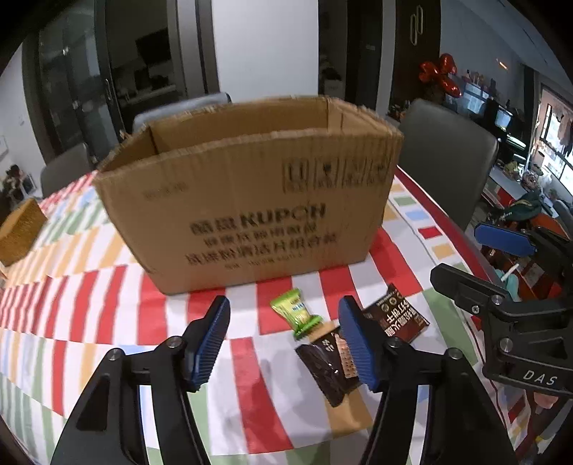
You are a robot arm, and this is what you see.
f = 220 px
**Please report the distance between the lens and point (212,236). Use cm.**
about 16.6 centimetres

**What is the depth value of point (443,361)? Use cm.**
about 6.1 centimetres

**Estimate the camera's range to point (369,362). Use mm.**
about 69 millimetres

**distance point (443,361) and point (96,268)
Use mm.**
about 393 millimetres

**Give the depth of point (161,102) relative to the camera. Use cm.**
about 236.6 centimetres

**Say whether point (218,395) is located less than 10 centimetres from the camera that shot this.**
nope

